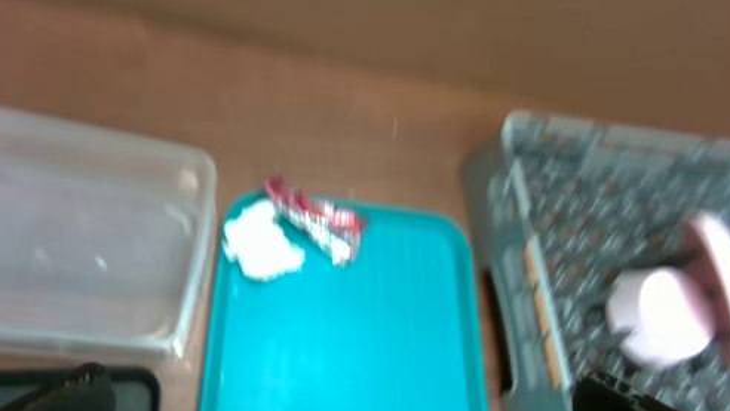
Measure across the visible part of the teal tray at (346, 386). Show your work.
Actual span ≈ 30.5 cm
Edges: (208, 343), (479, 343)
Span in pixels = 479 - 208 = 271 px
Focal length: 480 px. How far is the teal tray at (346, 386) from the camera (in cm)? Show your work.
Distance from the camera = focal length · actual span / span in pixels = 480 · 30.5 / 271 = 54.0 cm
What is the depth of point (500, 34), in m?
0.659
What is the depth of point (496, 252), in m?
0.588
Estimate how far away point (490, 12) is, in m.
0.625
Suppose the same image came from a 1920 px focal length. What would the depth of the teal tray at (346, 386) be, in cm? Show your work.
Distance from the camera = focal length · actual span / span in pixels = 1920 · 30.5 / 271 = 216.1 cm
